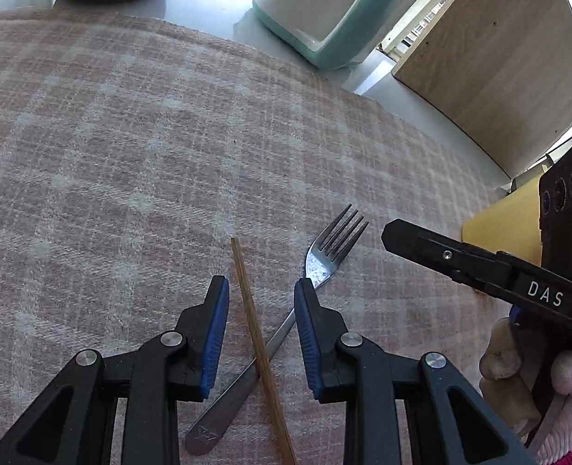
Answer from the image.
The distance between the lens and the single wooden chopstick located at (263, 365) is 0.140 meters.
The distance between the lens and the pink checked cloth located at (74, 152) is 0.124 meters.
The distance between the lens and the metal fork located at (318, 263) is 0.179 meters.
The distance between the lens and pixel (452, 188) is 0.328 meters.
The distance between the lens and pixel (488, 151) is 0.521 meters.
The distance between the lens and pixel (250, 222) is 0.167 meters.
